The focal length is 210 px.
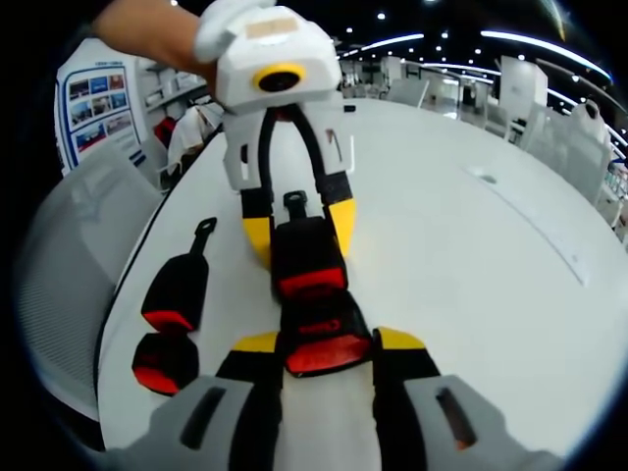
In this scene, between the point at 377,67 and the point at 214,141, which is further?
the point at 377,67

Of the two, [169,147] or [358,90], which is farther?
[358,90]

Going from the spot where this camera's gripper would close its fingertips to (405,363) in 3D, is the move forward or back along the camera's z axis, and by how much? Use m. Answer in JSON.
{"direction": "back", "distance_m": 0.057}

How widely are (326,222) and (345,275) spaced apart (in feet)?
0.166

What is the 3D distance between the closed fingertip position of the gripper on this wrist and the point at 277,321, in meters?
0.038

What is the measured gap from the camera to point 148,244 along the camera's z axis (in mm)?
223

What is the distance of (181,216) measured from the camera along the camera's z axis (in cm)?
26.5

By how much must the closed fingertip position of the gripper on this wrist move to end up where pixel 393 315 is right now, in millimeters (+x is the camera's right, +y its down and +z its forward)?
(46, -9, 6)

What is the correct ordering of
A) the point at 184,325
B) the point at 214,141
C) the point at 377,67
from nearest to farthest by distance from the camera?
1. the point at 184,325
2. the point at 214,141
3. the point at 377,67

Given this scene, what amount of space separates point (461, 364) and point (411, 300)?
0.063 metres

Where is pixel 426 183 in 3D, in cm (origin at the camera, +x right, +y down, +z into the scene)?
(15.0, -8.3, 26.3)

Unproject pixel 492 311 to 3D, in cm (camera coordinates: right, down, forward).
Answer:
(13.5, 5.7, 11.5)

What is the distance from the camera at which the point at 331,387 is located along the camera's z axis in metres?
0.101

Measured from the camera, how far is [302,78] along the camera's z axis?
0.252 feet

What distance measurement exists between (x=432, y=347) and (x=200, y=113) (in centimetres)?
198.9

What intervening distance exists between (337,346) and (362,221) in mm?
139

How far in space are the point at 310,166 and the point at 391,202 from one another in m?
0.161

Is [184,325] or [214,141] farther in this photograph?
[214,141]

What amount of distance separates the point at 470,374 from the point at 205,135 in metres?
2.013

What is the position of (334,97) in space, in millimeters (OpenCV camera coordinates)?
(9, -102, 122)

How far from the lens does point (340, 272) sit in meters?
0.131

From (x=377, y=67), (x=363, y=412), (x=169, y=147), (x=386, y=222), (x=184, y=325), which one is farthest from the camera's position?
(x=377, y=67)

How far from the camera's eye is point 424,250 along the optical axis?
172 mm

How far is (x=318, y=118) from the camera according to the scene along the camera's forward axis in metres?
0.127

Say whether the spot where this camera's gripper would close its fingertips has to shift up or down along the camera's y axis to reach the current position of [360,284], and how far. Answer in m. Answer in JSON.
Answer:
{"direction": "up", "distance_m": 0.028}

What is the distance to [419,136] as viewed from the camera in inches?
17.49

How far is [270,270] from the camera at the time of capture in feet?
0.565
